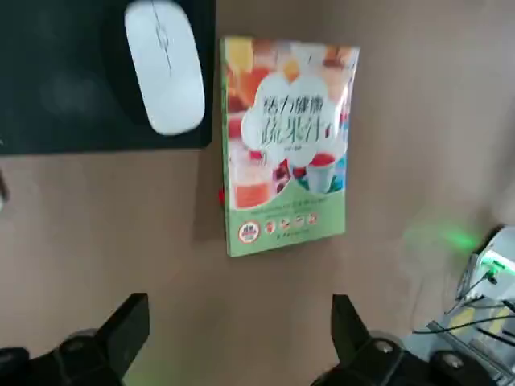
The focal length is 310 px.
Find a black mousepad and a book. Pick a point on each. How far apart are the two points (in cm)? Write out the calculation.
Black mousepad: pixel (70, 96), depth ≈ 26.4 cm
Book: pixel (286, 90), depth ≈ 35.1 cm
Difference across the image ≈ 19.5 cm
Depth difference = 35.1 - 26.4 = 8.7 cm
Straight-line distance = √(difference across the image² + depth difference²) = √(19.5² + 8.7²) = 21.4 cm
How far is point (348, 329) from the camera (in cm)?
10.9
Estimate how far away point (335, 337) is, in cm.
13.1
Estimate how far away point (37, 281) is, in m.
0.31
